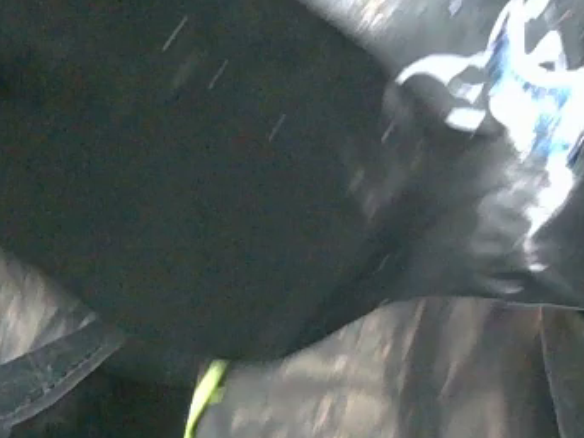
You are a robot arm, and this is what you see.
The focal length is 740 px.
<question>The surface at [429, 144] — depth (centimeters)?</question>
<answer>23 centimeters</answer>
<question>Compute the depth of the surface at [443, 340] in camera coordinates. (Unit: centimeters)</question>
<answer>23 centimeters</answer>
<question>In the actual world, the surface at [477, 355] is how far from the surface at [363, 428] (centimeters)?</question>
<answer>5 centimeters</answer>
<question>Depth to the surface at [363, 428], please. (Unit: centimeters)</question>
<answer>24 centimeters</answer>
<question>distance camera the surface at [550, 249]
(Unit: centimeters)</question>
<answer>21 centimeters</answer>
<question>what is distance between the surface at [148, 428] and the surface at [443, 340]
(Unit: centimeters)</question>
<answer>13 centimeters</answer>
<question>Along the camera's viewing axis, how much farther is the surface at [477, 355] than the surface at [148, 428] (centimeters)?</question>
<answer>10 centimeters</answer>
